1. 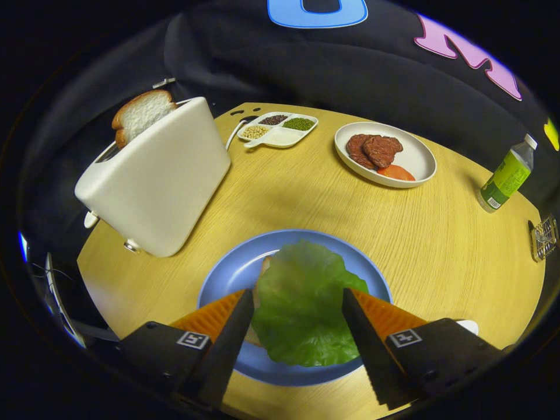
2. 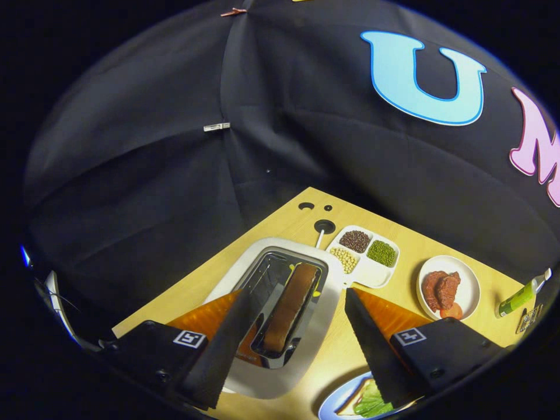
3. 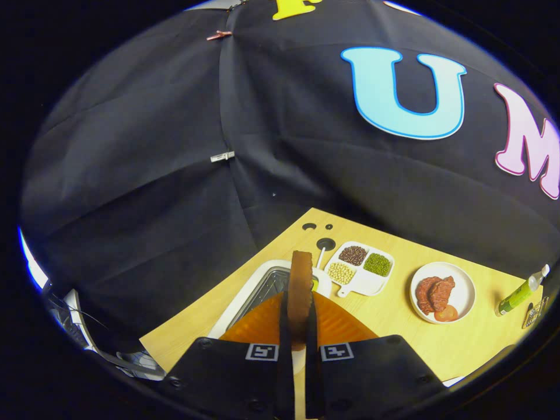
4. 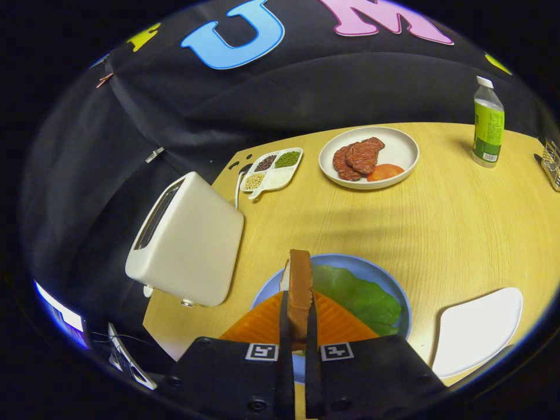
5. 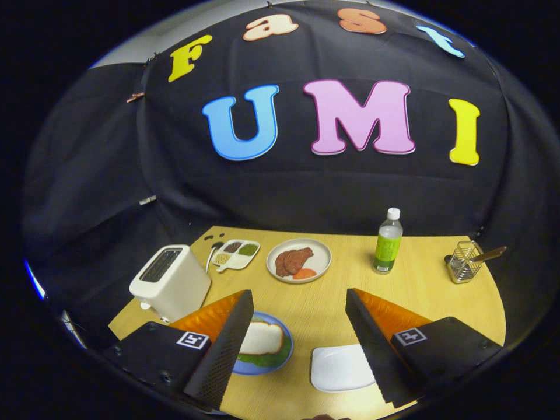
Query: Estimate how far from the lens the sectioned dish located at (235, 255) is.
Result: 646 mm
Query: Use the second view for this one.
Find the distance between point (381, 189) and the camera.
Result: 503 mm
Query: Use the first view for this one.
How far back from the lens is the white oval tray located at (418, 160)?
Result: 297 mm
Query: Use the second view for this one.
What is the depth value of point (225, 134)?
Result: 690 mm
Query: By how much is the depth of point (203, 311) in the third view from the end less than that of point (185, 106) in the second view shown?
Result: 133 mm
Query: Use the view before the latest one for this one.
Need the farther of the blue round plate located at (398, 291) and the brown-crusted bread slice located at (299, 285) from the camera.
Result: the blue round plate
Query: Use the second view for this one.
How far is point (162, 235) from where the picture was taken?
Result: 633 mm
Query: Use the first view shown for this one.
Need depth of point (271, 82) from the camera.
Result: 511 mm
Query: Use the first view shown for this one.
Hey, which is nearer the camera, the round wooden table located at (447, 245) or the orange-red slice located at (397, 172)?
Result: the round wooden table
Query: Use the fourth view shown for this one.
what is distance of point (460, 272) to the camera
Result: 141 mm
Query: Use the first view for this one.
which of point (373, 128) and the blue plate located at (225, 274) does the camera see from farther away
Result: point (373, 128)
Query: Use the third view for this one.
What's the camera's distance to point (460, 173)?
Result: 313 mm
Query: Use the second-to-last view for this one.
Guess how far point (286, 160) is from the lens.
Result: 466 mm
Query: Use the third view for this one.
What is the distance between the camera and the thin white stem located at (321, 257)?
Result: 472 mm
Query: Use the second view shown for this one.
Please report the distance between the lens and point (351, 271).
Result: 339 mm
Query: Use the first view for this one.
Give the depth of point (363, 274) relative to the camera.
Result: 181 mm
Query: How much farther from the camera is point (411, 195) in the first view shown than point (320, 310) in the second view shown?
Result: 109 mm
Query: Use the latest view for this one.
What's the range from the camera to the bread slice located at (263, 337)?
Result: 316 mm
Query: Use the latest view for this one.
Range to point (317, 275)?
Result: 485 mm
